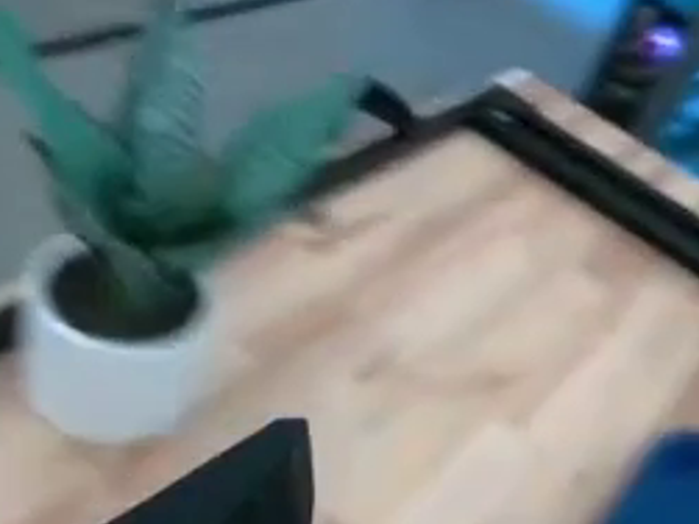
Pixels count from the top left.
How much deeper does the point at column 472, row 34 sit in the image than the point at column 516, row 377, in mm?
2561

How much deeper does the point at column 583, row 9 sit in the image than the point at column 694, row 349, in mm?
3030

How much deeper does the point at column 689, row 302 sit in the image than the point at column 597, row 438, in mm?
167

